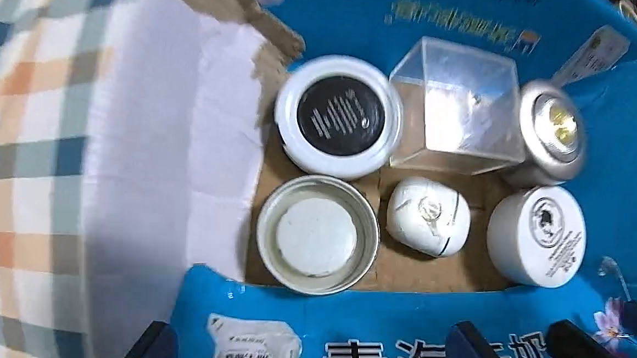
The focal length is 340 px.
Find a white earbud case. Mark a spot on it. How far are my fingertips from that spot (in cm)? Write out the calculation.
Where the fingertips would meet: pixel (308, 313), depth ≈ 13.1 cm
White earbud case: pixel (429, 214), depth ≈ 19.5 cm
Forward = object depth - fingertip depth = 19.5 - 13.1 = 6.4 cm
Right of the fingertips ≈ 7.3 cm
Down from the fingertips ≈ -4.1 cm
Distance = sqrt(forward^2 + right^2 + down^2) = sqrt(6.4^2 + 7.3^2 + (-4.1)^2) = 10.5 cm
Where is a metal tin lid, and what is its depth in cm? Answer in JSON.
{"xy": [317, 234], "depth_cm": 18.1}
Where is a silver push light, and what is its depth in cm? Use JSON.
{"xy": [551, 129], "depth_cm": 16.0}
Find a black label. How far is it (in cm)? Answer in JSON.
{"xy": [339, 115], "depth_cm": 18.1}
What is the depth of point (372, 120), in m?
0.182
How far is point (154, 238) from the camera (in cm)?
13.9
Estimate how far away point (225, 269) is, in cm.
19.1
